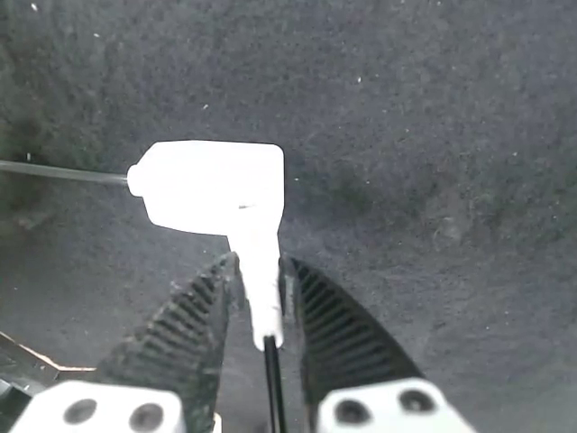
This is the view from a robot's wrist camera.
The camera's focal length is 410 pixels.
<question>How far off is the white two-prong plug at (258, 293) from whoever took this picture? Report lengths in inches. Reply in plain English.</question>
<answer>The camera is separated from the white two-prong plug at (258, 293) by 4.9 inches.</answer>
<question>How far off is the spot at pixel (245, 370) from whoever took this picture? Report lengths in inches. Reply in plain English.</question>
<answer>The camera is separated from the spot at pixel (245, 370) by 9.0 inches.</answer>
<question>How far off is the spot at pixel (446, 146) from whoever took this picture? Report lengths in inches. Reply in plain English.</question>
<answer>The camera is separated from the spot at pixel (446, 146) by 5.4 inches.</answer>
